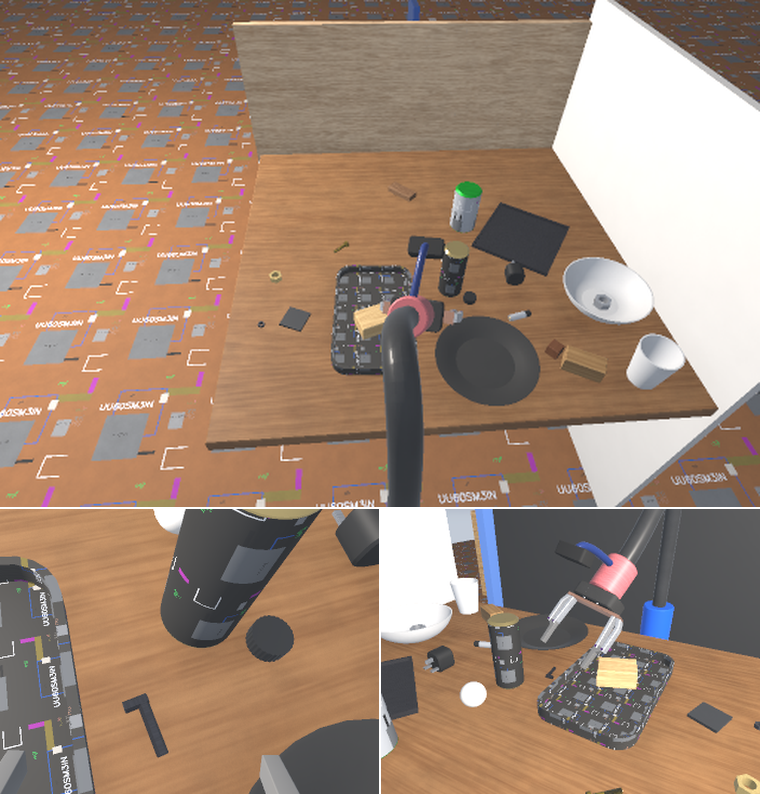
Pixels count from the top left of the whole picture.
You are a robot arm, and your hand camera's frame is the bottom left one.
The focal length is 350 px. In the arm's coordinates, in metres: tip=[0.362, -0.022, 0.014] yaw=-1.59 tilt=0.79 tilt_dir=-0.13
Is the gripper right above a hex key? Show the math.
Hex key: pixel (148, 721)
Going straight down, the gripper lands at: (138, 769)
Offset right in the image ≈ 0.005 m
Offset up in the image ≈ 0.025 m
Image right, in the arm's axes = (cos(yaw), sin(yaw)) = (cos(-1.59), sin(-1.59)) = (-0.019, -1.000)
Image up, in the arm's axes = (-sin(yaw), cos(yaw)) = (1.000, -0.019)
Move = offset right · image right + offset up · image up = 0.005 · (-0.019, -1.000) + 0.025 · (1.000, -0.019) = (0.025, -0.005) m
Target = tip + move = (0.362, -0.022) + (0.025, -0.005) = (0.387, -0.027) m
Distance to move = √(0.025² + (-0.005)²) = 0.025 m
Lined up (within 0.02 m)? 0.025 ≥ 0.02, so no
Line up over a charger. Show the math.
Charger: pixel (374, 531)
Going straight down, the gripper lands at: (138, 769)
Offset right in the image ≈ 0.164 m
Offset up in the image ≈ 0.159 m
Image right, in the arm's axes = (cos(yaw), sin(yaw)) = (cos(-1.59), sin(-1.59)) = (-0.019, -1.000)
Image up, in the arm's axes = (-sin(yaw), cos(yaw)) = (1.000, -0.019)
Move = offset right · image right + offset up · image up = 0.164 · (-0.019, -1.000) + 0.159 · (1.000, -0.019) = (0.156, -0.167) m
Target = tip + move = (0.362, -0.022) + (0.156, -0.167) = (0.518, -0.189) m
Distance to move = √(0.156² + (-0.167)²) = 0.229 m
Lined up before moving (within 0.02 m)? 0.229 ≥ 0.02, so no
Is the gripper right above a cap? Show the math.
Cap: pixel (269, 638)
Going straight down, the gripper lands at: (138, 769)
Offset right in the image ≈ 0.083 m
Offset up in the image ≈ 0.080 m
Image right, in the arm's axes = (cos(yaw), sin(yaw)) = (cos(-1.59), sin(-1.59)) = (-0.019, -1.000)
Image up, in the arm's axes = (-sin(yaw), cos(yaw)) = (1.000, -0.019)
Move = offset right · image right + offset up · image up = 0.083 · (-0.019, -1.000) + 0.080 · (1.000, -0.019) = (0.078, -0.085) m
Target = tip + move = (0.362, -0.022) + (0.078, -0.085) = (0.440, -0.107) m
Distance to move = √(0.078² + (-0.085)²) = 0.115 m
Lined up (within 0.02 m)? 0.115 ≥ 0.02, so no
